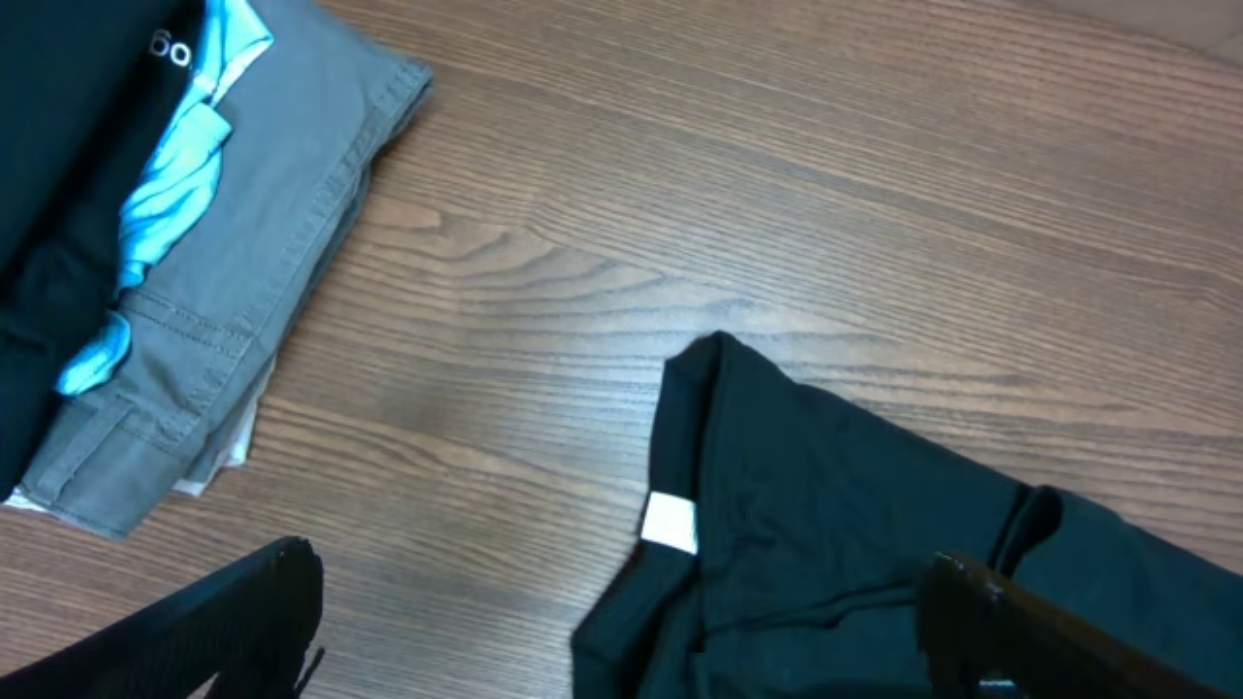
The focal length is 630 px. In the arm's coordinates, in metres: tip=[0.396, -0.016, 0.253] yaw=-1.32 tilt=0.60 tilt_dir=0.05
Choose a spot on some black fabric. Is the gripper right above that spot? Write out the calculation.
Black fabric: pixel (59, 282)
Spot straight below the gripper: (556, 471)
Offset right in the image ≈ -0.198 m
Offset up in the image ≈ 0.077 m
Image right, in the arm's axes = (cos(yaw), sin(yaw)) = (cos(-1.32), sin(-1.32)) = (0.248, -0.969)
Image up, in the arm's axes = (-sin(yaw), cos(yaw)) = (0.969, 0.248)
Move = offset right * image right + offset up * image up = -0.198 * (0.248, -0.969) + 0.077 * (0.969, 0.248) = (0.026, 0.211) m
New position = tip + move = (0.396, -0.016) + (0.026, 0.211) = (0.422, 0.195) m
Length of the move = sqrt(0.026^2 + 0.211^2) = 0.213 m
Lined up (within 0.02 m)? 0.213 >= 0.02, so no
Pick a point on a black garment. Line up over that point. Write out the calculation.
Black garment: pixel (770, 618)
Spot straight below the gripper: (556, 471)
Offset right in the image ≈ 0.116 m
Offset up in the image ≈ -0.077 m
Image right, in the arm's axes = (cos(yaw), sin(yaw)) = (cos(-1.32), sin(-1.32)) = (0.248, -0.969)
Image up, in the arm's axes = (-sin(yaw), cos(yaw)) = (0.969, 0.248)
Move = offset right * image right + offset up * image up = 0.116 * (0.248, -0.969) + (-0.077) * (0.969, 0.248) = (-0.046, -0.132) m
New position = tip + move = (0.396, -0.016) + (-0.046, -0.132) = (0.350, -0.148) m
Length of the move = sqrt((-0.046)^2 + (-0.132)^2) = 0.140 m
Lined up before the move (within 0.02 m)? 0.140 >= 0.02, so no
